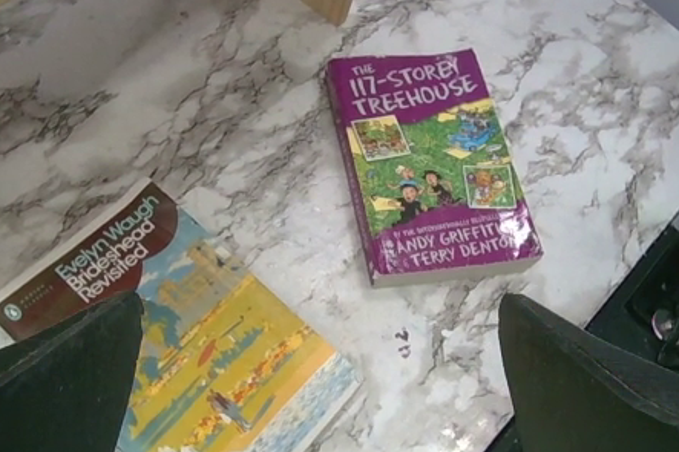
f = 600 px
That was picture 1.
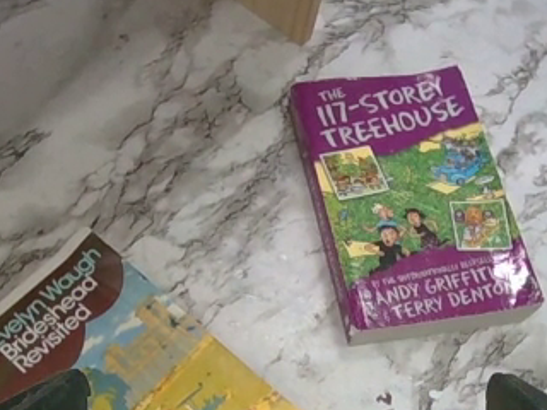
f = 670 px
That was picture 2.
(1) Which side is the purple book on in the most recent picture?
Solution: right
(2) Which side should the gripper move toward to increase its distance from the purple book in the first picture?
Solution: left
